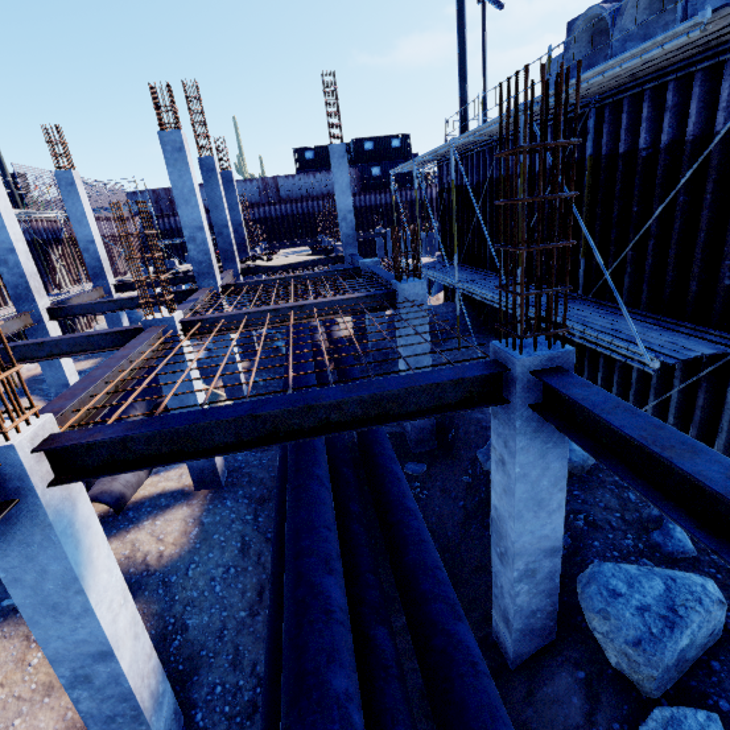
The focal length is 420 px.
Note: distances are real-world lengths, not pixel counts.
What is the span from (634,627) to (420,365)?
595 centimetres

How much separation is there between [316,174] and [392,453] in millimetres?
39585

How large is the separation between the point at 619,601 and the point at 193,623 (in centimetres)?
620

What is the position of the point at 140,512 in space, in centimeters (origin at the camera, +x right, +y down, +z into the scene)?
(-461, 306, 871)

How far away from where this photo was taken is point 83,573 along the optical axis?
408 centimetres

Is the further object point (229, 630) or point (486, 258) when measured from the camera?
point (486, 258)

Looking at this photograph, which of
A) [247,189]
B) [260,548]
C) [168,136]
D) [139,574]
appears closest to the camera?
[139,574]

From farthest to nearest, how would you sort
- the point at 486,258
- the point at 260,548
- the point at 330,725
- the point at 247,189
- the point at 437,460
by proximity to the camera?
the point at 247,189
the point at 486,258
the point at 437,460
the point at 260,548
the point at 330,725

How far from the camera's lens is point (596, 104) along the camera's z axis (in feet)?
27.3

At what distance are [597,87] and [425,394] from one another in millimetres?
7096

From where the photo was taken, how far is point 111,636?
433cm

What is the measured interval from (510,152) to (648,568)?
188 inches

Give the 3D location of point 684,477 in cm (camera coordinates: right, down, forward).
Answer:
(200, 71, 258)

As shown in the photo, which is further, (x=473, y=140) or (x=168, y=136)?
(x=473, y=140)

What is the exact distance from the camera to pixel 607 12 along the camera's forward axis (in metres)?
8.25

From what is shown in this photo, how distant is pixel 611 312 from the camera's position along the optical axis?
8355mm

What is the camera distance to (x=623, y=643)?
428 centimetres

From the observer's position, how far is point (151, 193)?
40.1 metres

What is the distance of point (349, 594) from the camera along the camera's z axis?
505cm

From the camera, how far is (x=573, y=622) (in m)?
5.39

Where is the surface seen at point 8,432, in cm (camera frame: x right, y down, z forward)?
(-311, 59, 374)

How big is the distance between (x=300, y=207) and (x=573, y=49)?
3307 centimetres
